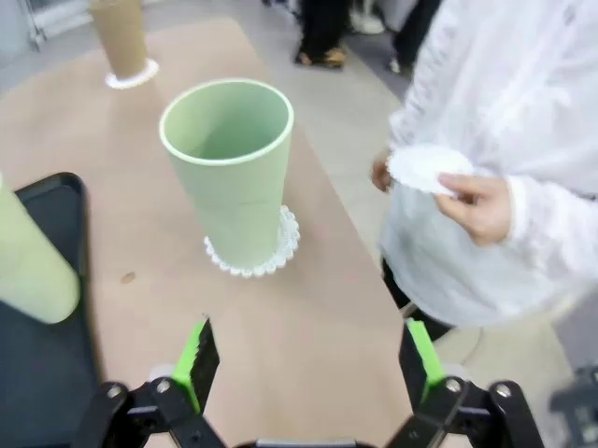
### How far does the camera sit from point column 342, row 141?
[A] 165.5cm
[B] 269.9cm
A

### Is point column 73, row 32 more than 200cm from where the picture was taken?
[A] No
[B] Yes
B

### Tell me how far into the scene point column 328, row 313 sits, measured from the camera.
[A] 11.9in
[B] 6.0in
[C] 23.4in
A

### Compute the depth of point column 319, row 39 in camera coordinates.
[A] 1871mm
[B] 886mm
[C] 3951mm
A

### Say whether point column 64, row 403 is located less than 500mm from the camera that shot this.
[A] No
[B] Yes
B

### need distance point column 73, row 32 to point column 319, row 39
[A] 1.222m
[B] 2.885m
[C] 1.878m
B

